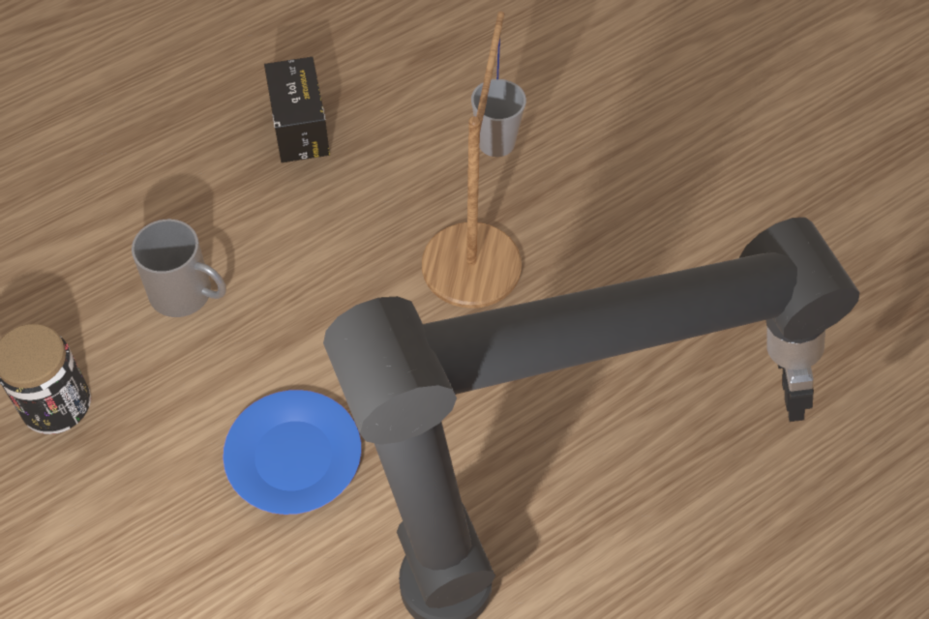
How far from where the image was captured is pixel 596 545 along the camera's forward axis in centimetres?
154.3

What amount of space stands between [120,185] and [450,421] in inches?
23.15

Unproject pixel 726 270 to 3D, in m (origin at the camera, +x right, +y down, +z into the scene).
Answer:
(0.239, -0.036, 1.194)

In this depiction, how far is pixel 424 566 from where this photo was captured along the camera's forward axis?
4.562 feet

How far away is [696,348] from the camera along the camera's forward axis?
1.686 m

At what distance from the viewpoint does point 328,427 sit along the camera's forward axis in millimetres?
1614

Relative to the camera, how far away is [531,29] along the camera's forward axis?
6.501 ft

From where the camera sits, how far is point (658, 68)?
194.2 centimetres

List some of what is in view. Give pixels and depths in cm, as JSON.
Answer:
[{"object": "plate", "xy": [291, 452], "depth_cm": 160.0}, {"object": "cup", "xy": [499, 107], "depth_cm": 170.7}]

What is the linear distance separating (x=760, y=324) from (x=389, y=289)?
48.7cm

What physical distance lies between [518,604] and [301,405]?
0.364 meters

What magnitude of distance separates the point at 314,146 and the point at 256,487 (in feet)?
1.681

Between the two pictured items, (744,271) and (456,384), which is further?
(744,271)

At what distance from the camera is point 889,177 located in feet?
6.024

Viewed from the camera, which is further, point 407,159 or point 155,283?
point 407,159

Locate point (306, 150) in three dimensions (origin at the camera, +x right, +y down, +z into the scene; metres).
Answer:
(-0.221, -0.222, 1.829)

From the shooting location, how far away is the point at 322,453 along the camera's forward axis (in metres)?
1.599

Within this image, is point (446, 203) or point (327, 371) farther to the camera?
point (446, 203)
